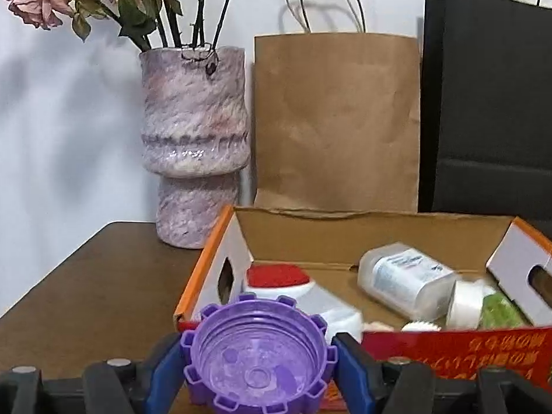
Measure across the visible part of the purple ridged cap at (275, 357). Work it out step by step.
True size ~ 4.8 cm
Edges: (187, 387), (325, 341)
Apparent size = sqrt((325 - 187)**2 + (387 - 341)**2) = 145 px
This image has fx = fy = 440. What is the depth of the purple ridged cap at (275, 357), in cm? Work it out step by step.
Distance from the camera = focal length * true size / apparent size = 440 * 4.8 / 145 = 14.6 cm
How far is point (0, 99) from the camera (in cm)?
60.1
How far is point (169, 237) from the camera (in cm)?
52.8
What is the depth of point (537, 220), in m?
0.450
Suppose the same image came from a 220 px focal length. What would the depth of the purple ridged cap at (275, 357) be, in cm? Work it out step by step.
Distance from the camera = focal length * true size / apparent size = 220 * 4.8 / 145 = 7.3 cm
